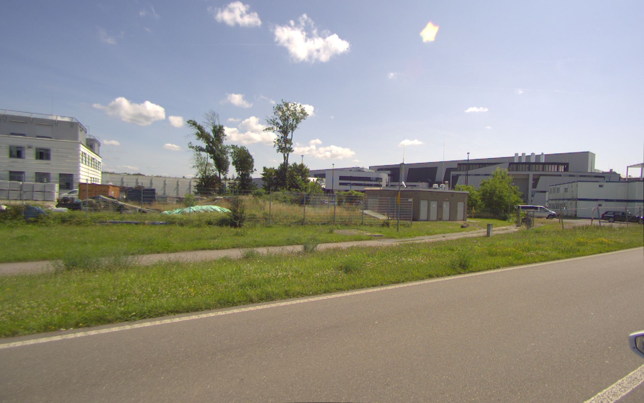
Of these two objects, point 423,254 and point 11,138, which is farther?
point 11,138

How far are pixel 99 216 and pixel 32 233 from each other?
3.90 meters

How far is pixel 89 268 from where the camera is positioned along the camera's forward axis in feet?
30.0

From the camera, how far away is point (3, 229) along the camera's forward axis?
14450 millimetres

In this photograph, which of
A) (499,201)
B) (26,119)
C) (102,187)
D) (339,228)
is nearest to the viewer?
(339,228)

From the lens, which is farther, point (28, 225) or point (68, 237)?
point (28, 225)

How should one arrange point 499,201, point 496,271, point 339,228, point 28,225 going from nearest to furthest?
point 496,271, point 28,225, point 339,228, point 499,201

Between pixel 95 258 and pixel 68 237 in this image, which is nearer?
pixel 95 258

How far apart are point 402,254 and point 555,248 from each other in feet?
18.9

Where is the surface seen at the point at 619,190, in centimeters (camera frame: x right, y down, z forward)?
(4437, -198, 4976)

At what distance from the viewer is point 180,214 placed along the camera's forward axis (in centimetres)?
2005

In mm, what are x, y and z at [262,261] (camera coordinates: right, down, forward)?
(-1572, 1415, 8425)

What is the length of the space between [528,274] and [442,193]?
101 ft

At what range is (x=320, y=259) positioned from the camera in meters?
7.61

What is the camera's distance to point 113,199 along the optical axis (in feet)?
80.0

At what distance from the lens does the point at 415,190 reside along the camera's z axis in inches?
1382

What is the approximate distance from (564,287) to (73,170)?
66.1 metres

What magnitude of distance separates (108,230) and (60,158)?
5000 centimetres

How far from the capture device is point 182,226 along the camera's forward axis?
1855 centimetres

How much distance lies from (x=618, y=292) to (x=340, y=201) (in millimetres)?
32515

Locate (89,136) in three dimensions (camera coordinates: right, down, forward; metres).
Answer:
(-50.41, -13.81, 70.68)

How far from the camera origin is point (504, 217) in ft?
152

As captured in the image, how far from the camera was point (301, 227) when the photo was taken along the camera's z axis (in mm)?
21541
